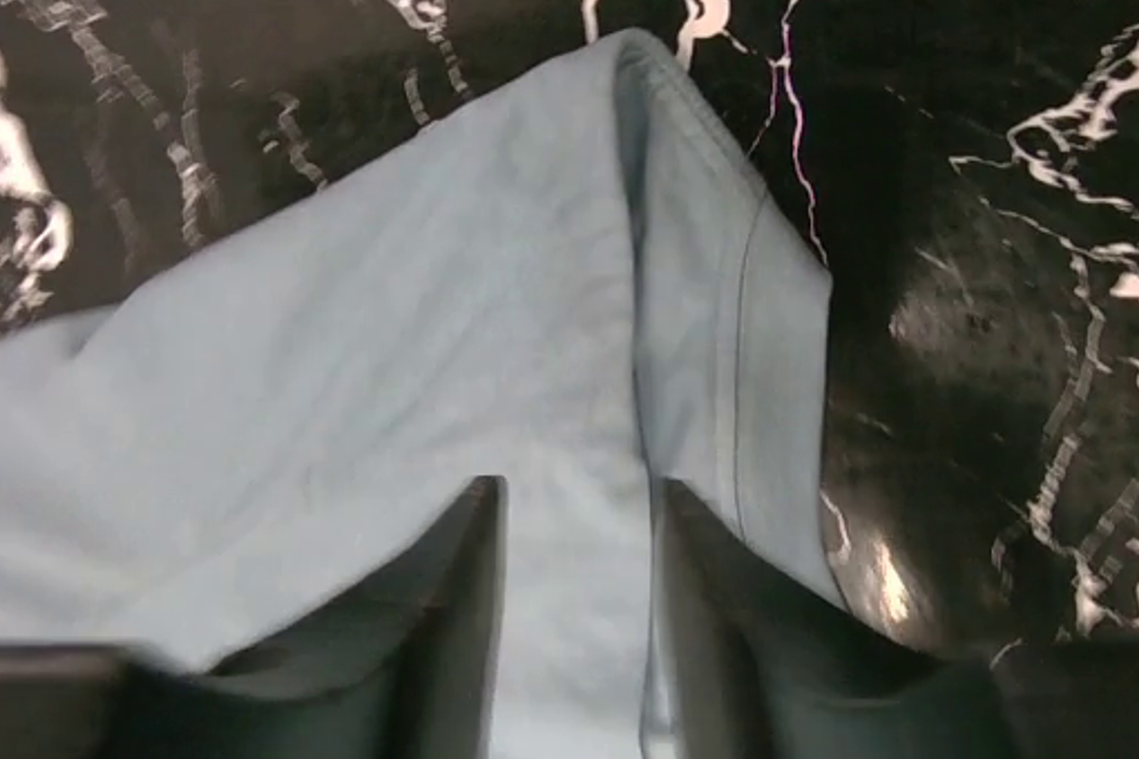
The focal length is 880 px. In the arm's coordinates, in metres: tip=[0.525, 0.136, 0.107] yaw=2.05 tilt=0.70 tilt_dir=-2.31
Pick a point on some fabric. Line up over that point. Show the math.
Fabric: pixel (561, 298)
Spot straight below the gripper: (673, 389)
Offset right in the picture ≈ -0.030 m
Offset up in the picture ≈ 0.023 m
Picture right, in the arm's axes = (cos(yaw), sin(yaw)) = (cos(2.05), sin(2.05)) = (-0.461, 0.887)
Picture up, in the arm's axes = (-sin(yaw), cos(yaw)) = (-0.887, -0.461)
Move = offset right · picture right + offset up · picture up = -0.030 · (-0.461, 0.887) + 0.023 · (-0.887, -0.461) = (-0.007, -0.037) m
Target = tip + move = (0.525, 0.136) + (-0.007, -0.037) = (0.518, 0.099) m
Distance to move = √((-0.007)² + (-0.037)²) = 0.038 m
Lined up before the move (within 0.02 m)? 0.038 ≥ 0.02, so no
